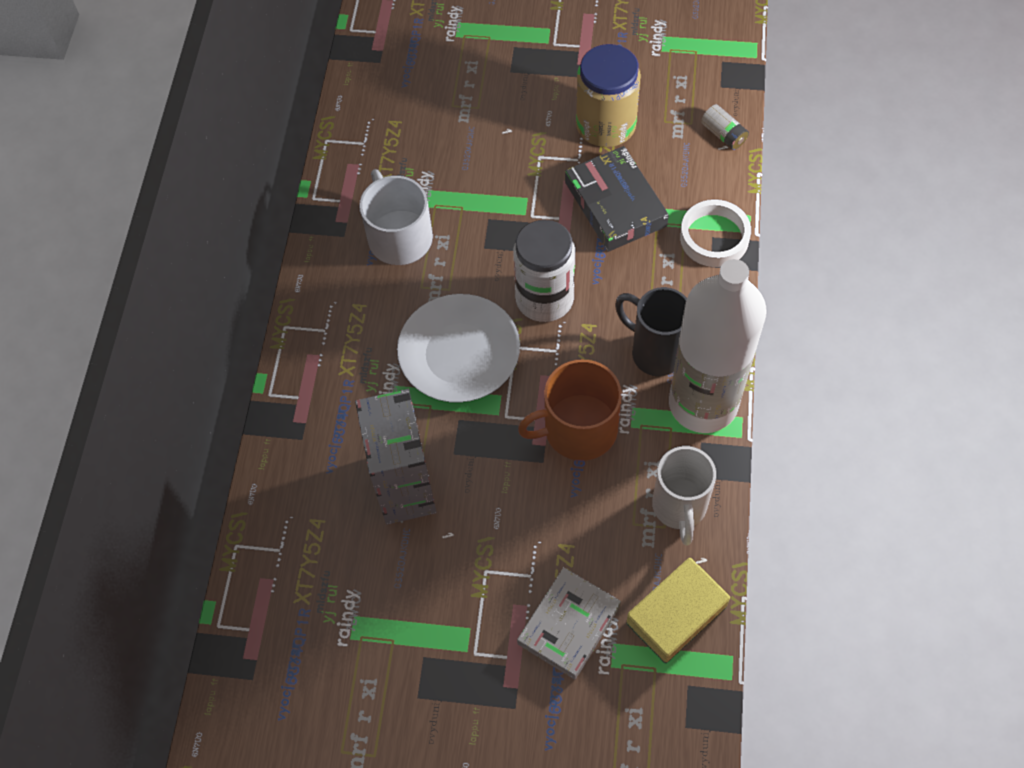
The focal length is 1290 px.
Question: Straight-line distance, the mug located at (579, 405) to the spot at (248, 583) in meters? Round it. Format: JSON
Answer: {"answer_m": 0.5}

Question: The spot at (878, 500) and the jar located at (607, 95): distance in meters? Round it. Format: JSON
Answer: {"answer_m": 1.0}

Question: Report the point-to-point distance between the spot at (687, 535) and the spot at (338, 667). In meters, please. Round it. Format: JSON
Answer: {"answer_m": 0.4}

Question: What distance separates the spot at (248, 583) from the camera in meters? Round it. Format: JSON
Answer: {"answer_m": 1.5}

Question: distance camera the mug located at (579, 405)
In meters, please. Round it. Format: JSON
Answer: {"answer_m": 1.6}

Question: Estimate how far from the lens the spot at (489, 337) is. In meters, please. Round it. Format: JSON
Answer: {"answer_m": 1.7}

